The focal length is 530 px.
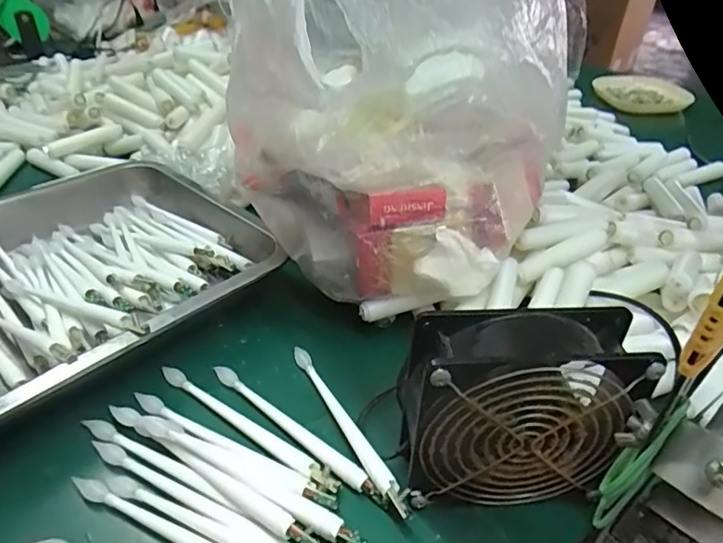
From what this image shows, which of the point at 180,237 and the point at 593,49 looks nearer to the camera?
the point at 180,237

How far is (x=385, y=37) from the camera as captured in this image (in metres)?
0.26

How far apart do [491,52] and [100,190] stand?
41.9cm

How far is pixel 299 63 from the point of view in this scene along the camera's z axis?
0.843 feet

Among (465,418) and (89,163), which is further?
(89,163)

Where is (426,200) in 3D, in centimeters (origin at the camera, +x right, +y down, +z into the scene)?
(4.4, -4.8, 35.9)

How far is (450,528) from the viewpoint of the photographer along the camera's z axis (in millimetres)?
302

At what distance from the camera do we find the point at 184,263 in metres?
0.46

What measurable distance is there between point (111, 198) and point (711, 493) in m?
0.55

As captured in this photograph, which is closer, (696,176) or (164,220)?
(164,220)

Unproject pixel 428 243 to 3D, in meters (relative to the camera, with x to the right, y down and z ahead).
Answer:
(0.047, -0.019, 0.368)

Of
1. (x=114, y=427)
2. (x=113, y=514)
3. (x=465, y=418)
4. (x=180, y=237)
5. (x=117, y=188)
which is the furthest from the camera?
(x=117, y=188)

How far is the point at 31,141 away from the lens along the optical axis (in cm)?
61.0

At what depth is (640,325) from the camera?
1.256ft

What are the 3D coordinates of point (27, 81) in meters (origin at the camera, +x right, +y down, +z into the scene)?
(-0.462, -0.262, 0.727)

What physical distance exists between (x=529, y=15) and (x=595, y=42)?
229.7 cm

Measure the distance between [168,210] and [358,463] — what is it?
34.2 cm

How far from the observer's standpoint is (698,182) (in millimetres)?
602

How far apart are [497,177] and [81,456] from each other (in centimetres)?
32.7

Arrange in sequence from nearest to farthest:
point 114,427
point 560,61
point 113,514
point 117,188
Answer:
point 113,514
point 114,427
point 560,61
point 117,188

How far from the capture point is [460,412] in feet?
0.85

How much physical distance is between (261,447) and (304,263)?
14.2 cm

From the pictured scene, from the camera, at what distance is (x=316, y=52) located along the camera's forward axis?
1.363 ft
